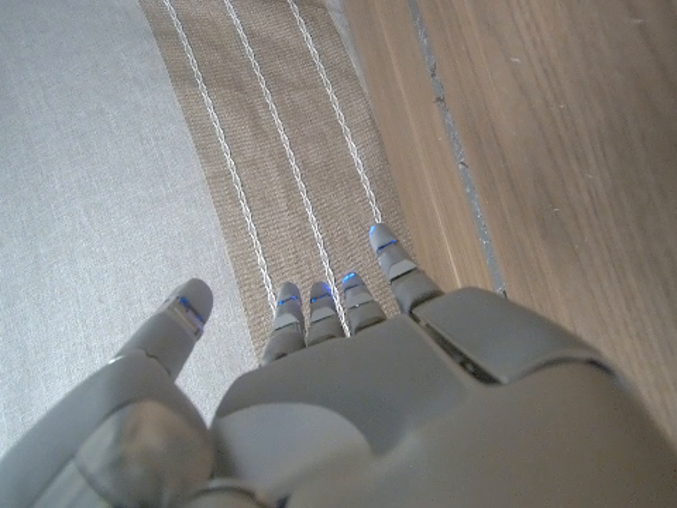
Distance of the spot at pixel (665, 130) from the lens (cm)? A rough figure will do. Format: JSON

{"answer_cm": 13}

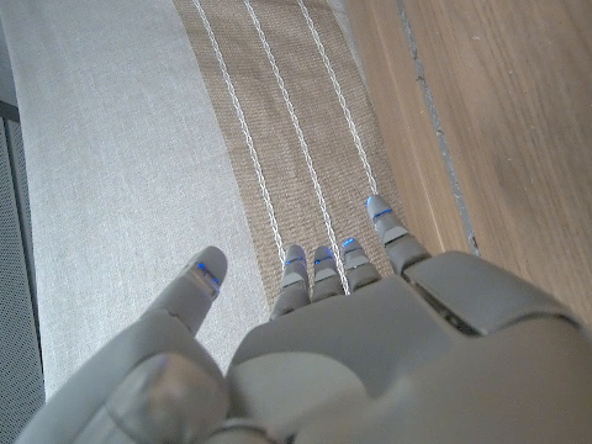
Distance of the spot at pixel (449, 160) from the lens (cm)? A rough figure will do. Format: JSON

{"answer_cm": 27}

